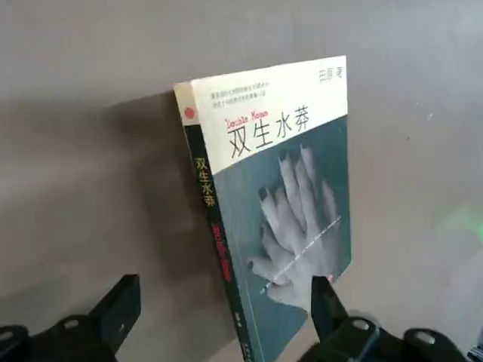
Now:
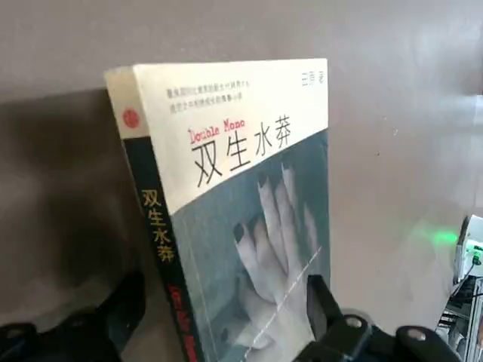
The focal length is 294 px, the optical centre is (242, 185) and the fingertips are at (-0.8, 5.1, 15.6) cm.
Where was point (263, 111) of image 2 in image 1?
[283, 103]
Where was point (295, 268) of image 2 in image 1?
[313, 230]
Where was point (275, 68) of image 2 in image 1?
[294, 69]
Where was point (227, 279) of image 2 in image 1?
[253, 225]
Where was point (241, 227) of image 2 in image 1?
[264, 190]
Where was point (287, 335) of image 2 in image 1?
[304, 280]
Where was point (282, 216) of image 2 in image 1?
[301, 185]
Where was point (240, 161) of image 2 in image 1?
[264, 141]
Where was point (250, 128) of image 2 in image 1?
[272, 117]
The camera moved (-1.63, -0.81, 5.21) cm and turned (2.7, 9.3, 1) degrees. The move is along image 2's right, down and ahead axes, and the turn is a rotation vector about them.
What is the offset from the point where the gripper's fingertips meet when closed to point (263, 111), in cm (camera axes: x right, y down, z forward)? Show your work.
In image 1: (283, 103)
Lens distortion: small
Corrected for the turn = (283, 103) rotated by (-2.7, -9.3, -1) degrees = (234, 118)
Shift in x = 234 − 263 = -29 px
Pixels from centre = 234 − 242 = -8 px
Depth = (focal length × move right − pixels from centre × move ahead) ÷ shift = (294 × (-1.63) − (-8) × 5.21) ÷ (-29) = (-479.22 − (-41.68)) ÷ (-29) = -437.54 ÷ (-29) = 15.1 cm
Right of the camera = (x − centre x) × depth ÷ focal length = (263 − 242) × 15.1 ÷ 294 = 1.1 cm
Down from the camera = (y − centre y) × depth ÷ focal length = (111 − 185) × 15.1 ÷ 294 = -3.8 cm
Offset = (right, down, depth) − fingertips = (1.1, -3.8, 15.1) − (-0.8, 5.1, 15.6) = (1.9, -8.9, -0.5) cm
If I closed now, would that point be between the fingertips? no
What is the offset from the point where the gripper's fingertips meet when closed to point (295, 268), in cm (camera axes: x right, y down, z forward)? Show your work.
In image 1: (313, 230)
Lens distortion: small
Corrected for the turn = (313, 230) rotated by (-2.7, -9.3, -1) degrees = (265, 242)
Shift in x = 265 − 295 = -30 px
Pixels from centre = 265 − 242 = 23 px
Depth = (focal length × move right − pixels from centre × move ahead) ÷ shift = (294 × (-1.63) − 23 × 5.21) ÷ (-30) = (-479.22 − 119.83) ÷ (-30) = -599.05 ÷ (-30) = 20.0 cm
Right of the camera = (x − centre x) × depth ÷ focal length = (295 − 242) × 20.0 ÷ 294 = 3.6 cm
Down from the camera = (y − centre y) × depth ÷ focal length = (268 − 185) × 20.0 ÷ 294 = 5.6 cm
Offset = (right, down, depth) − fingertips = (3.6, 5.6, 20.0) − (-0.8, 5.1, 15.6) = (4.4, 0.5, 4.4) cm
If I closed now, would that point be between the fingertips? no
